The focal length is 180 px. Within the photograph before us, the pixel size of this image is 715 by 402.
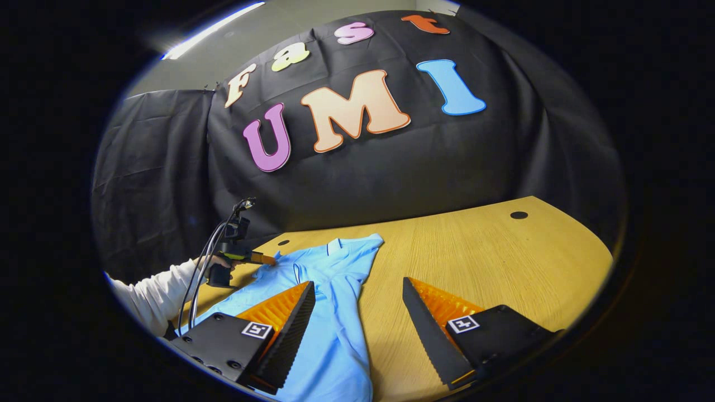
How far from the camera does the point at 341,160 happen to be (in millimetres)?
631

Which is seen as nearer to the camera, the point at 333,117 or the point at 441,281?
the point at 441,281

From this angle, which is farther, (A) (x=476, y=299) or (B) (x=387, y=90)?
(B) (x=387, y=90)

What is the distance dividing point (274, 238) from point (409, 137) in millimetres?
765

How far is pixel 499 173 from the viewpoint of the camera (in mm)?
461

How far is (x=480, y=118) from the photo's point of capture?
1.375ft

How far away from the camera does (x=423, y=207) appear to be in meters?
0.601

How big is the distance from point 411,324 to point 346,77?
0.832 metres

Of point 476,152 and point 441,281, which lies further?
point 476,152

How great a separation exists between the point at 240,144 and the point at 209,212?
0.485 metres

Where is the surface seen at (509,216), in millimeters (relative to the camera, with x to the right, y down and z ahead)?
(427, 35, 365)

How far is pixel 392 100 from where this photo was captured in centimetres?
50.5

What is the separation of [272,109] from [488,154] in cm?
88.8

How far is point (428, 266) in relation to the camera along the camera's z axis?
31.5 cm

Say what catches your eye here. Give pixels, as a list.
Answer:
- white sleeve (151, 293)

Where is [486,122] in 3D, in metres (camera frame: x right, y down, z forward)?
(0.434, -0.318, 0.414)

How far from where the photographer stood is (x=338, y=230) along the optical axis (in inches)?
27.49

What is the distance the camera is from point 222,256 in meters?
0.320
